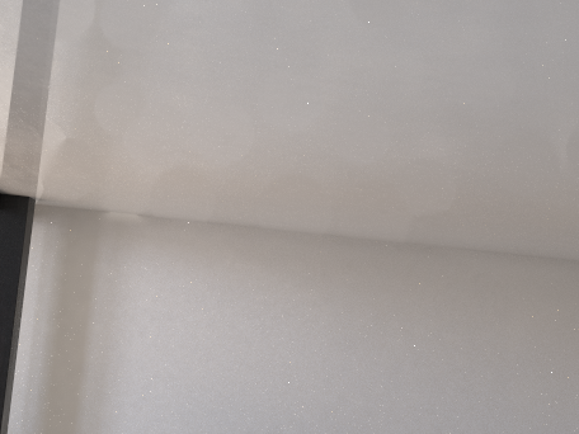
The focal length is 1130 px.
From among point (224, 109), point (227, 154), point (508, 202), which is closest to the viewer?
point (224, 109)

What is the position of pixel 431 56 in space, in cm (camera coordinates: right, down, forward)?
(28, -32, 230)

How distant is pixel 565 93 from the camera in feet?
8.19

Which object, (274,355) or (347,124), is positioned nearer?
(347,124)

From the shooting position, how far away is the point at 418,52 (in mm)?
2282

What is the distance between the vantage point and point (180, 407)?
6.05 meters

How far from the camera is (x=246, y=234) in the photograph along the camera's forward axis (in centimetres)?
616

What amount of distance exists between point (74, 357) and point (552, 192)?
10.3 ft

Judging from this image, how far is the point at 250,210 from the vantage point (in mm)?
5352

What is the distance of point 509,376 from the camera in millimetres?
6093

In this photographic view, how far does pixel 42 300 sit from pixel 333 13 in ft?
14.3

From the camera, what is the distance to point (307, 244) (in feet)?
20.2

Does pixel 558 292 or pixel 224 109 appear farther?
pixel 558 292

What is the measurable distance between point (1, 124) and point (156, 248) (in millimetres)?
2534

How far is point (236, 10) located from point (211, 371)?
164 inches

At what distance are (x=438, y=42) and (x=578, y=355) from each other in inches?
167

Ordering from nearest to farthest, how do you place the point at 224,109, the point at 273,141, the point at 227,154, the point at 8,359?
the point at 224,109 → the point at 273,141 → the point at 227,154 → the point at 8,359

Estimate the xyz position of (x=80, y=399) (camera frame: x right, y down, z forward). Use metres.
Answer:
(-1.14, 0.99, 6.05)

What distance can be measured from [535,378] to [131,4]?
4.46m

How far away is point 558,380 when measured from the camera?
609 centimetres

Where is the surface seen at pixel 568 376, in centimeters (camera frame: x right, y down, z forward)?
(150, 86, 610)

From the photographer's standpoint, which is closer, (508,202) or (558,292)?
(508,202)

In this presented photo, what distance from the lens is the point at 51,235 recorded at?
20.2 ft
